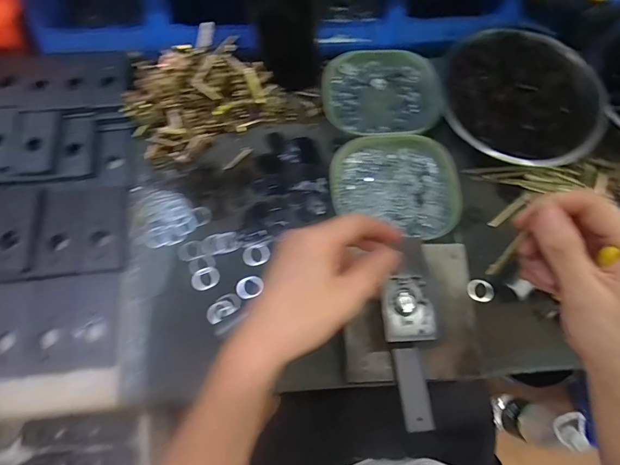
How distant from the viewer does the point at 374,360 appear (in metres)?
0.418

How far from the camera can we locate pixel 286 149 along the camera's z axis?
0.509 metres

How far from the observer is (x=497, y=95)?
476mm

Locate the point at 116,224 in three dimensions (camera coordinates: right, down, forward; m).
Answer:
(-0.237, -0.010, 0.467)

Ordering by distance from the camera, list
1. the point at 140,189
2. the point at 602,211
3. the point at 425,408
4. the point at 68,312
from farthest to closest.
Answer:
the point at 140,189 → the point at 68,312 → the point at 425,408 → the point at 602,211

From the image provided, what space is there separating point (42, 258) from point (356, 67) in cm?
46.6

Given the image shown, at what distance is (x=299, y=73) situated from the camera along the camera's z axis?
0.598 meters

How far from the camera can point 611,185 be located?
0.494 meters

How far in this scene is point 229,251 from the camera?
1.535ft

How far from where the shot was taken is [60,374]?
417 millimetres

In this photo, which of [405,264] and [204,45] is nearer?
[405,264]

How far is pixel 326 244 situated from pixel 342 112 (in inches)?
11.36

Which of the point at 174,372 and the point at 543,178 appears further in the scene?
the point at 543,178

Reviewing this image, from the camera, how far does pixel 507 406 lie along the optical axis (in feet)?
3.493

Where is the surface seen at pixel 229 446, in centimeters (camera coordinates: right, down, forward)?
(-6.1, 16.3, 29.0)

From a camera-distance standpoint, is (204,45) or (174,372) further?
(204,45)

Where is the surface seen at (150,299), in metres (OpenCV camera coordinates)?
(-0.185, 0.077, 0.443)

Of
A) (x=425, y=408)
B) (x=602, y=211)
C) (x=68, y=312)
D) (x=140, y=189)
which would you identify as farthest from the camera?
(x=140, y=189)

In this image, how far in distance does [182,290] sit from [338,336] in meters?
0.190

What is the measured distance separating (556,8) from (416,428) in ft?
1.820

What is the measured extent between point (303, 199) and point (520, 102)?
0.298m

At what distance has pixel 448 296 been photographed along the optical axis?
43.4cm

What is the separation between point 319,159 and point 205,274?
205 mm
